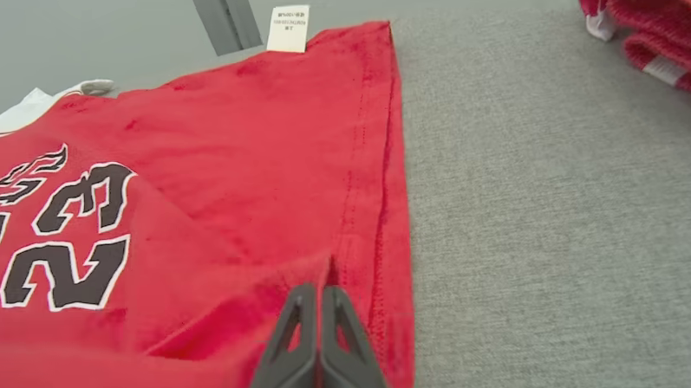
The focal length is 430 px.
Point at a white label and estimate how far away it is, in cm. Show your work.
Position in the image: (290, 16)
Endpoints: (286, 51), (290, 6)
Size in pixels = sqrt((290 - 286)**2 + (51 - 6)**2) = 45 px
Actual size ~ 3.1 cm
Depth = focal length * actual size / size in pixels = 430 * 3.1 / 45 = 29.6 cm
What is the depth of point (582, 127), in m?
0.200
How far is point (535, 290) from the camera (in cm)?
15.9
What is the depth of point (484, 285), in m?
0.165
